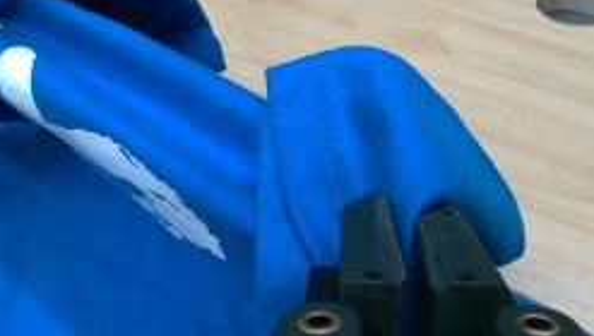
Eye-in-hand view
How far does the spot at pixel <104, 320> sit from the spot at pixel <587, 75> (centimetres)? About 27.3 centimetres
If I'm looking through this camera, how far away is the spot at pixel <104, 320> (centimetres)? About 21.4 centimetres
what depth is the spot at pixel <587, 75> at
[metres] About 0.280 metres
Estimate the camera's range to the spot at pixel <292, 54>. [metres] About 0.329 metres
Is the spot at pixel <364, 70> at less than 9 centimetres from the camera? No
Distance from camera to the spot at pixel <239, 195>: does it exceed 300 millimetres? No
